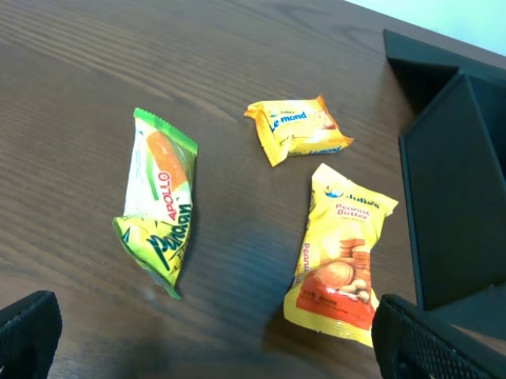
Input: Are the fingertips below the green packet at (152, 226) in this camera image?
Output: yes
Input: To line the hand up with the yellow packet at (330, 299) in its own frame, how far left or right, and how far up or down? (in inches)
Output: 2.7 inches to the right, 2.8 inches down
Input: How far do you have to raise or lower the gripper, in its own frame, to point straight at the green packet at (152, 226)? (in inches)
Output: 1.3 inches down
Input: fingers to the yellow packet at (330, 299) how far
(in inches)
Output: around 5.0 inches
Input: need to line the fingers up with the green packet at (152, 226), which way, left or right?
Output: left
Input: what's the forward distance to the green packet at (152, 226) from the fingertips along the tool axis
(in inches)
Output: around 3.8 inches
